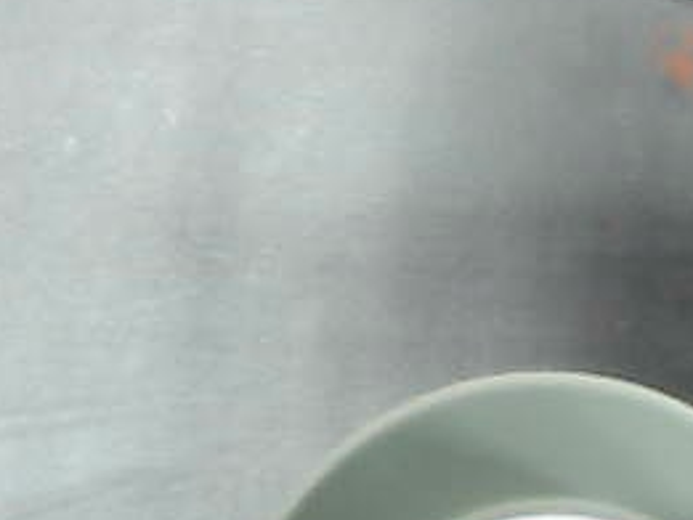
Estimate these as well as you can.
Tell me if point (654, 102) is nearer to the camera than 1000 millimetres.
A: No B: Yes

B: Yes

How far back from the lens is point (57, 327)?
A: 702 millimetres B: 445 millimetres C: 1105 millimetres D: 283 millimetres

B: 445 millimetres

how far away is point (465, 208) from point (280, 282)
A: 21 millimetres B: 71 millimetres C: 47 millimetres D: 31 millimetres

B: 71 millimetres

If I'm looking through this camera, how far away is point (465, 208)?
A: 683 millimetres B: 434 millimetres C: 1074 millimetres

B: 434 millimetres

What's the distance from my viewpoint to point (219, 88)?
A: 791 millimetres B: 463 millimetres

B: 463 millimetres

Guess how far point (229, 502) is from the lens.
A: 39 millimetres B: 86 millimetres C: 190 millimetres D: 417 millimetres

D: 417 millimetres

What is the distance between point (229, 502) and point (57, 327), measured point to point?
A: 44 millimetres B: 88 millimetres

B: 88 millimetres

